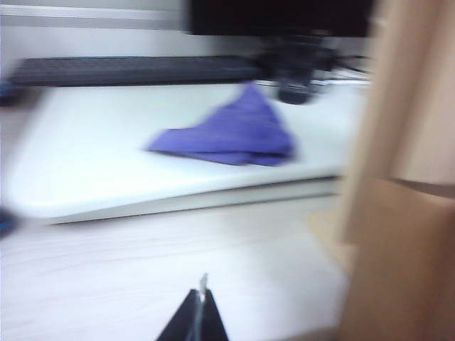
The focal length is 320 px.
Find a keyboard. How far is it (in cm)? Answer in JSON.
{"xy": [73, 71], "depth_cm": 55.8}
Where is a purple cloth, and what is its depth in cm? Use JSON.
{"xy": [244, 133], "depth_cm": 36.0}
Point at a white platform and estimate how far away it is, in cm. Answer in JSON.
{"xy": [81, 166], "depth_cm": 34.2}
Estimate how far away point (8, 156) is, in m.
0.453
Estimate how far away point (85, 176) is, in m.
0.327
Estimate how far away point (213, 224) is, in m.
0.360
